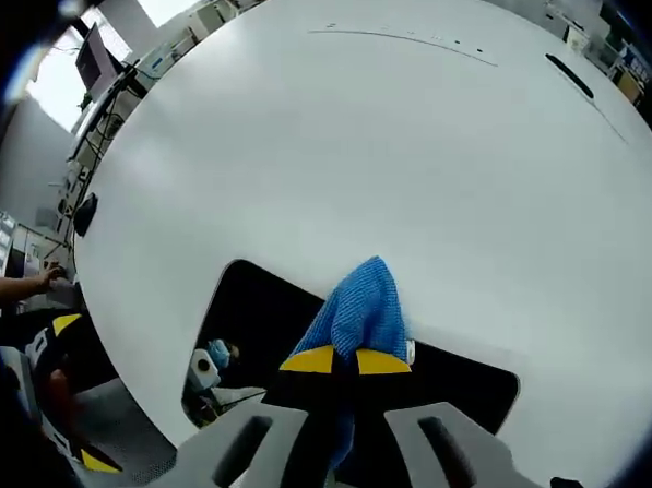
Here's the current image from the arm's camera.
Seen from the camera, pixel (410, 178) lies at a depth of 16.4 centimeters.
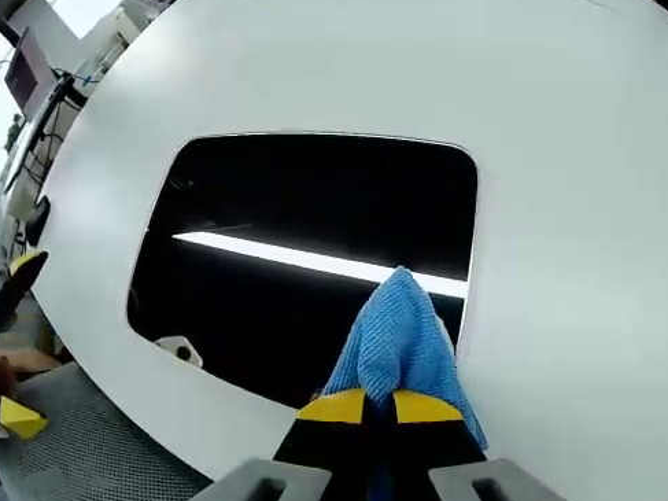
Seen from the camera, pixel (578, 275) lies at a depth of 11.6 centimeters.
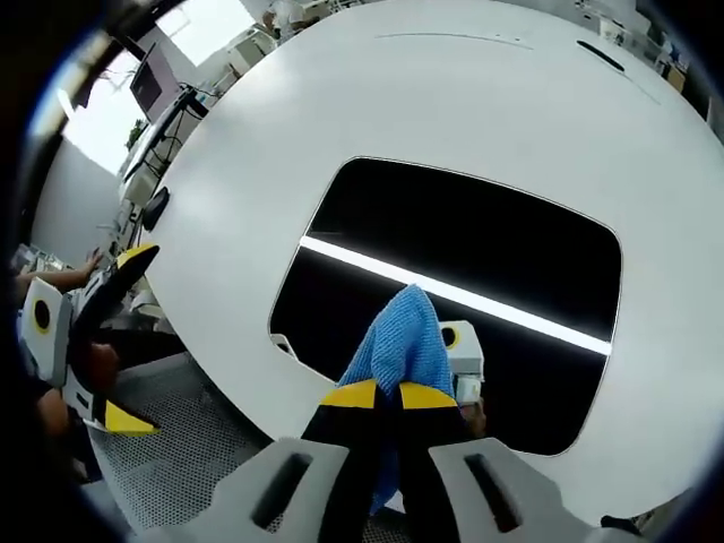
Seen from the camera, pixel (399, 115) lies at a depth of 19.5 centimeters.
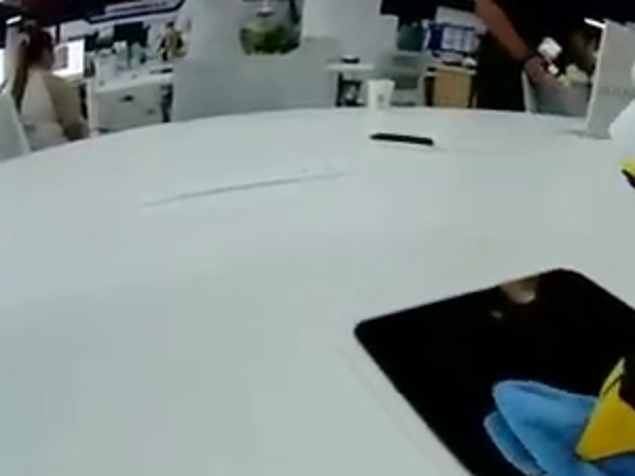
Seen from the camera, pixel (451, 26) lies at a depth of 438.9 centimeters.
